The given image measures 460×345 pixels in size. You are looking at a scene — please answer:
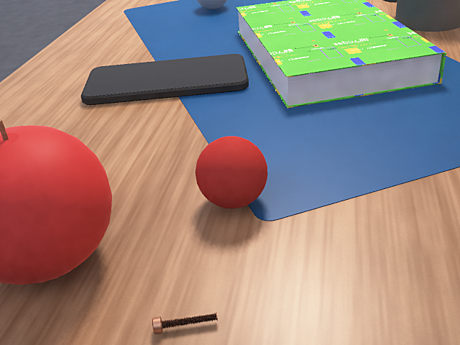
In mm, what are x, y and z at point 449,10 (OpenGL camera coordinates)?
(221, 163, -522)

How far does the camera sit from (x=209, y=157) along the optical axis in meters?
0.29

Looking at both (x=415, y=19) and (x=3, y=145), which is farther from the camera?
(x=415, y=19)

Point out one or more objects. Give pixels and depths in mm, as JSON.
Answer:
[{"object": "ball", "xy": [231, 172], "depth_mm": 286}, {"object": "book", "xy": [336, 50], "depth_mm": 437}]

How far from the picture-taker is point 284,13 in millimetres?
531

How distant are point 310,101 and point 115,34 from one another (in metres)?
0.29

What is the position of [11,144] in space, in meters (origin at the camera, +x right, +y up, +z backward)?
(-0.102, 0.013, -0.243)

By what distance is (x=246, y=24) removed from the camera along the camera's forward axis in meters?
0.53

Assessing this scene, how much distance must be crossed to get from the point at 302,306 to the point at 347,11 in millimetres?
363

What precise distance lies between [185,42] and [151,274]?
0.35 metres

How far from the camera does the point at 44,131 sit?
0.26 metres

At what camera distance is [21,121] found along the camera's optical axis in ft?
1.43

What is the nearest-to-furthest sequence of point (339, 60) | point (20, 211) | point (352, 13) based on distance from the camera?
point (20, 211)
point (339, 60)
point (352, 13)

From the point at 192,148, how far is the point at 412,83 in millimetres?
194

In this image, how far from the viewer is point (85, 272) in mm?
278

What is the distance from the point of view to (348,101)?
1.370 feet

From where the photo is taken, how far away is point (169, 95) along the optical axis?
44.7 centimetres

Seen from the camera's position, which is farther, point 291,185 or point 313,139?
point 313,139
